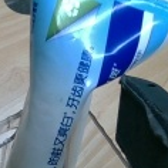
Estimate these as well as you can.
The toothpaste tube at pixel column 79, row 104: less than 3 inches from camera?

no

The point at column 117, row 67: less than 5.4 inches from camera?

yes

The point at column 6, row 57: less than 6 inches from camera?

no

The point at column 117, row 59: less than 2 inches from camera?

no

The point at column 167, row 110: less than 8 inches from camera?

yes

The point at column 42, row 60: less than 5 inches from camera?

yes

